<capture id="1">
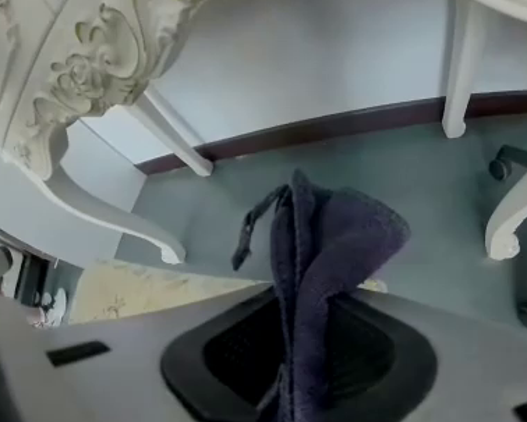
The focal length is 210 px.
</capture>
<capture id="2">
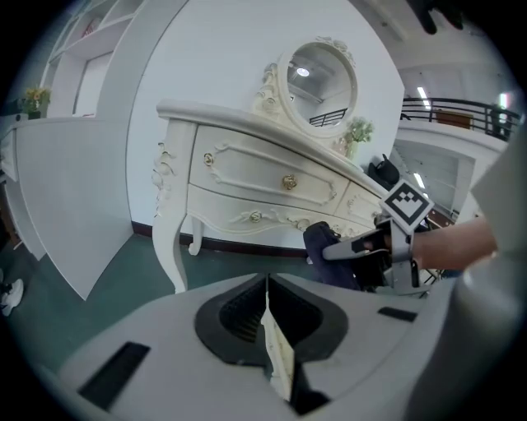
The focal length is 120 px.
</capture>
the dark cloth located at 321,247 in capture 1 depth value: 3.7 inches
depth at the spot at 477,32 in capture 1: 7.3 inches
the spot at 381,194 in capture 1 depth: 21.3 inches
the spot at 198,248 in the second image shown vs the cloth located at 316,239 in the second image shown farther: The spot at 198,248 in the second image shown
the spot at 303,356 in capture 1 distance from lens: 3.6 inches
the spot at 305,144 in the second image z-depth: 8.7 inches
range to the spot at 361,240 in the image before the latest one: 3.5 inches
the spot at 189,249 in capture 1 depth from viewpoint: 31.7 inches
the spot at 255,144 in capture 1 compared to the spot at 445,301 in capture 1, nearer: The spot at 445,301 in capture 1
